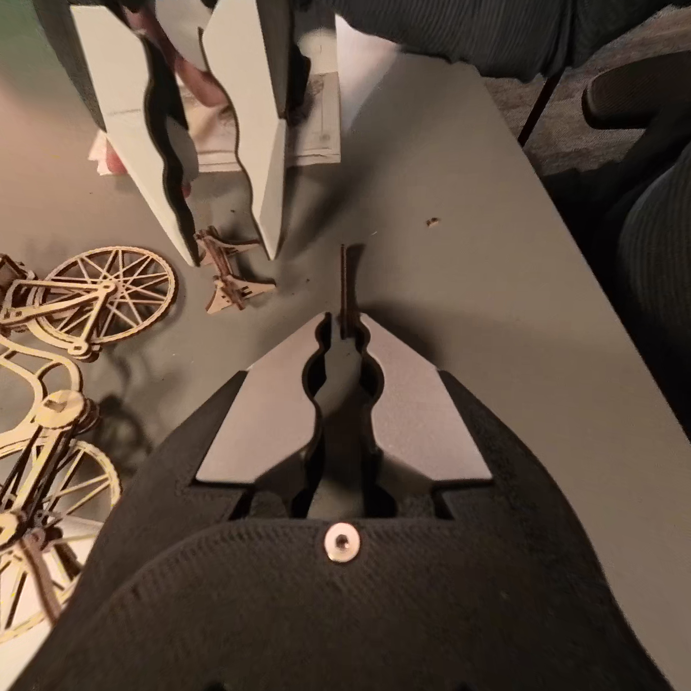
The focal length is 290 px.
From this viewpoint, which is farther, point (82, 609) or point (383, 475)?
point (383, 475)

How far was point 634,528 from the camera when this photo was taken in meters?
0.121

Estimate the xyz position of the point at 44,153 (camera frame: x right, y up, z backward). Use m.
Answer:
(-0.221, 0.141, -0.213)

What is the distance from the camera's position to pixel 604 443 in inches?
5.19

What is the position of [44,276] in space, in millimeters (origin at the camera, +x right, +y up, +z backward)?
(-186, 42, -179)

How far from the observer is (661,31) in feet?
3.926

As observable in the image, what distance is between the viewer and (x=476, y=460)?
0.225 ft

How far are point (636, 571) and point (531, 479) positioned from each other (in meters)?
0.110

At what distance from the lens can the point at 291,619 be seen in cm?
4.2

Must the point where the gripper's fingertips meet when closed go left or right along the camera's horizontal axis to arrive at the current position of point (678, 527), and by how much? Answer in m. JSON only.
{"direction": "right", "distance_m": 0.138}

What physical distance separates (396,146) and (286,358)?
0.577 ft

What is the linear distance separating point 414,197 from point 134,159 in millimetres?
148

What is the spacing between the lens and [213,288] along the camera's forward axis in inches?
6.68

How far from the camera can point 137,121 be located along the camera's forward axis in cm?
12.8

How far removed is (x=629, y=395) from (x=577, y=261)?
74 mm

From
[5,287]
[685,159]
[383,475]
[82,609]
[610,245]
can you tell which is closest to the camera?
[82,609]

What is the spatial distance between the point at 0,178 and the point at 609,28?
0.443 metres

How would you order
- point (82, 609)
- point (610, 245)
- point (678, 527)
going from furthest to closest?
1. point (610, 245)
2. point (678, 527)
3. point (82, 609)

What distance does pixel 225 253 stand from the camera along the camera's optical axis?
0.527 feet

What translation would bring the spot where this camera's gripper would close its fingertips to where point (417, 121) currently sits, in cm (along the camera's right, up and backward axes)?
(4.9, 14.0, -4.8)

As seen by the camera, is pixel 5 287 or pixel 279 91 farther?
pixel 5 287

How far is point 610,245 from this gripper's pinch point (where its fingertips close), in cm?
23.3

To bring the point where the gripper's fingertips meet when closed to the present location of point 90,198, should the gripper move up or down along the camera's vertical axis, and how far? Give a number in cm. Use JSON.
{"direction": "up", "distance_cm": 8.5}

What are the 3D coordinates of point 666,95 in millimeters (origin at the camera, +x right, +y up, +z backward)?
(325, 253, -294)

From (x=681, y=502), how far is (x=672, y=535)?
0.014m

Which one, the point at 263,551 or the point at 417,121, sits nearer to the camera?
the point at 263,551

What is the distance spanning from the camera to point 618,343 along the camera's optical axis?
5.72 inches
